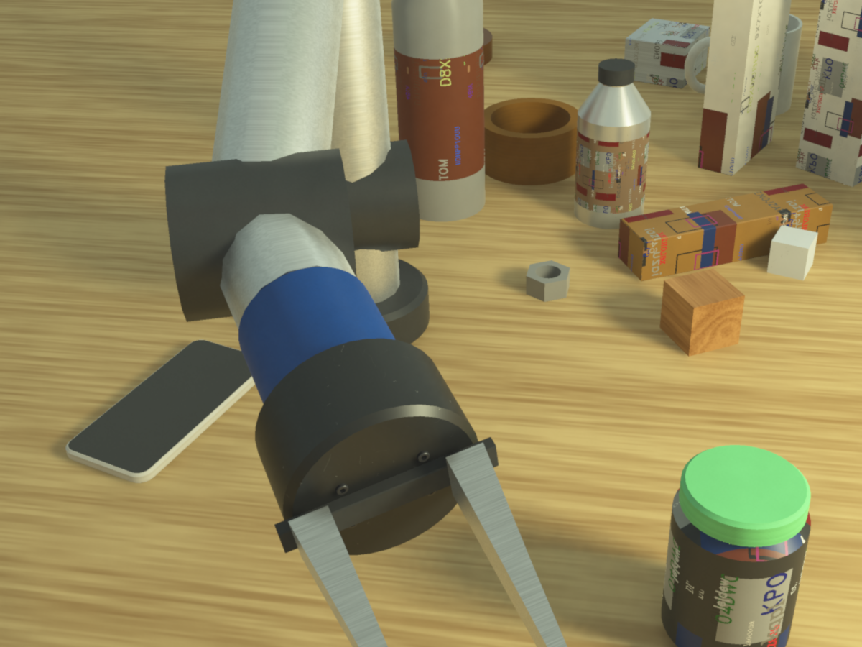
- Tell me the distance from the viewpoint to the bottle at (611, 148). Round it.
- 37in
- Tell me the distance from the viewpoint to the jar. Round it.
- 21in
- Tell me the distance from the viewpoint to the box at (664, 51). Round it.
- 49in
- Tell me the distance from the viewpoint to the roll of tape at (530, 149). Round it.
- 41in
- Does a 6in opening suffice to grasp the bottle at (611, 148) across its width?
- Yes
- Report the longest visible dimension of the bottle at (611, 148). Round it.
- 6in
